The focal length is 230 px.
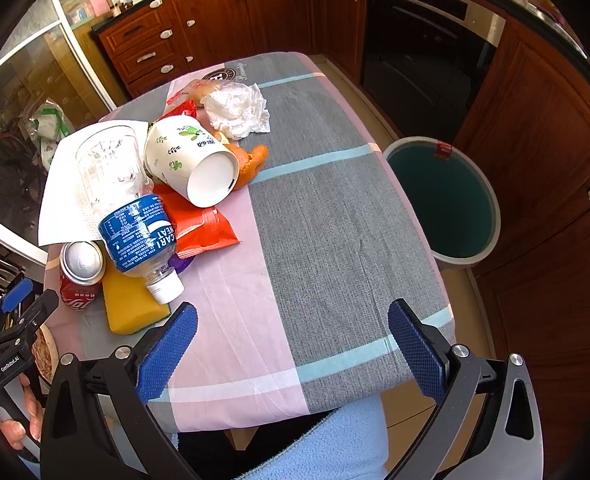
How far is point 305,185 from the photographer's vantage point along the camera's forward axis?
0.817 ft

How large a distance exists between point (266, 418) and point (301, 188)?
0.234 m

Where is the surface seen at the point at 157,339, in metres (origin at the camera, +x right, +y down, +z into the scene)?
(-0.053, 0.039, 0.072)

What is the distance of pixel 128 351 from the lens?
6.1 cm

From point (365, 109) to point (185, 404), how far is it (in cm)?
120.8

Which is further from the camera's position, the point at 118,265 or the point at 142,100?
the point at 142,100

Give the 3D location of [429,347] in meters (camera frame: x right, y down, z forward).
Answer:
(0.049, 0.039, 0.067)

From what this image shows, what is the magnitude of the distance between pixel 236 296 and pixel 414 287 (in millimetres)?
168

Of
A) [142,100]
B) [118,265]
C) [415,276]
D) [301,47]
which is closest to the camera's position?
[118,265]

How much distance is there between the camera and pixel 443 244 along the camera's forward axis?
44.3 centimetres

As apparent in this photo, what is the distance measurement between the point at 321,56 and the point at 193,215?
1.489 metres

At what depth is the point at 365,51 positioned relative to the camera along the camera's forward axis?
727 mm

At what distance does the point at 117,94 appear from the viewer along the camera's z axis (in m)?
0.870

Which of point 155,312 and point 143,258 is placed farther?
point 155,312

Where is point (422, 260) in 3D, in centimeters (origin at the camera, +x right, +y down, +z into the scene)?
(12.6, 2.0, 20.5)

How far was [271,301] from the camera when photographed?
0.203 m

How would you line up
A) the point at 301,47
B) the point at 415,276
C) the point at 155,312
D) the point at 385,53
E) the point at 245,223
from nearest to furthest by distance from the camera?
1. the point at 155,312
2. the point at 415,276
3. the point at 245,223
4. the point at 385,53
5. the point at 301,47

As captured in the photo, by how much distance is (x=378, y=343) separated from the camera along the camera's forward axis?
18.0 centimetres

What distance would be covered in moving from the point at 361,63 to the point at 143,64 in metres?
1.184

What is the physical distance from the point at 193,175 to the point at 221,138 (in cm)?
11.6

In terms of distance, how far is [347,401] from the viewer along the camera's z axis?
0.164 meters

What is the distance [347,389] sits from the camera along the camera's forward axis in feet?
0.545

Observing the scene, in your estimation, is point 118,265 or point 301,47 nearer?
point 118,265
